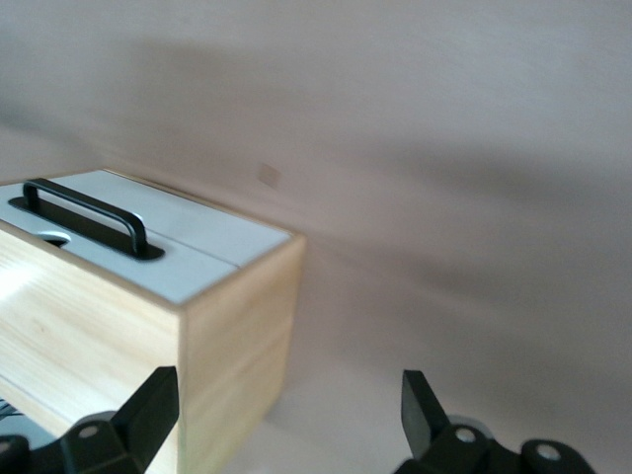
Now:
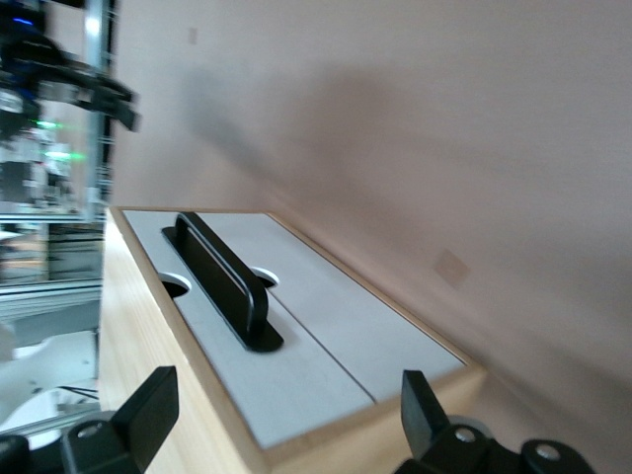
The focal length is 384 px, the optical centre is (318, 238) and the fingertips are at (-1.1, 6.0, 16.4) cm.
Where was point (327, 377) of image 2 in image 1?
[203, 263]
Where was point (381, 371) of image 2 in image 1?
[239, 251]
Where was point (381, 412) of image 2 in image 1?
[245, 272]
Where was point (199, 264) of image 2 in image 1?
[66, 219]
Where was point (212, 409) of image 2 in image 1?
[134, 295]
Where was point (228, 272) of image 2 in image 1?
[103, 215]
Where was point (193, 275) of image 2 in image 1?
[65, 228]
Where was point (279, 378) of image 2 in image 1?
[171, 271]
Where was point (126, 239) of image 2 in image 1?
out of view
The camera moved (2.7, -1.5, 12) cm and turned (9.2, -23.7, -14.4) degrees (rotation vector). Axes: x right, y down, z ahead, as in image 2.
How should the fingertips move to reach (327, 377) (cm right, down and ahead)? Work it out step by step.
In image 1: (203, 263)
Lens distortion: small
Without the rotation = (203, 263) rotated by (-9.2, 23.7, 14.4) degrees = (353, 315)
Shift in y = 315 − 377 = -62 px
Pixels from centre = 315 − 238 = 77 px
Depth = (focal length × move down − pixels from centre × move ahead) / shift = (384 × (-1.5) − 77 × 12) / (-62) = (-576 − 924) / (-62) = -1500 / (-62) = 24.2 cm
Right of the camera = (x − centre x) × depth / focal length = (327 − 318) × 24.2 / 384 = 0.6 cm
Down from the camera = (y − centre y) × depth / focal length = (377 − 238) × 24.2 / 384 = 8.8 cm
Offset = (right, down, depth) − fingertips = (0.6, 8.8, 24.2) − (-1.1, 6.0, 16.4) = (1.7, 2.8, 7.8) cm
If I closed now, would that point be between the fingertips? no
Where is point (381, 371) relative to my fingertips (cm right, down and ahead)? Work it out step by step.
In image 1: (239, 251)
Lens distortion: small
Without the rotation = (239, 251) rotated by (-9.2, 23.7, 14.4) degrees = (390, 314)
Shift in y = 314 − 371 = -57 px
Pixels from centre = 314 − 238 = 76 px
Depth = (focal length × move down − pixels from centre × move ahead) / shift = (384 × (-1.5) − 76 × 12) / (-57) = (-576 − 912) / (-57) = -1488 / (-57) = 26.1 cm
Right of the camera = (x − centre x) × depth / focal length = (381 − 318) × 26.1 / 384 = 4.3 cm
Down from the camera = (y − centre y) × depth / focal length = (371 − 238) × 26.1 / 384 = 9.0 cm
Offset = (right, down, depth) − fingertips = (4.3, 9.0, 26.1) − (-1.1, 6.0, 16.4) = (5.4, 3.0, 9.7) cm
If I closed now, would that point be between the fingertips? no
